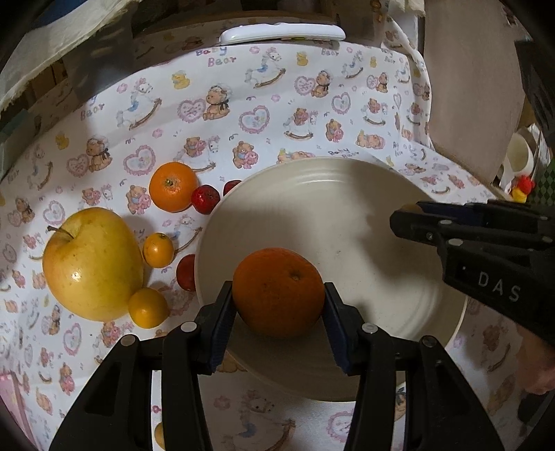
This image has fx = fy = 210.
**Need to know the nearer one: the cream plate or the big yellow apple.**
The big yellow apple

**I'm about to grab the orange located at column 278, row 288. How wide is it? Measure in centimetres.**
4.5 cm

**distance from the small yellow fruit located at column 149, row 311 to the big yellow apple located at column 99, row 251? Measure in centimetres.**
5.1 cm

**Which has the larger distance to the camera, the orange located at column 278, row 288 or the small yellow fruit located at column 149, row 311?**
The small yellow fruit

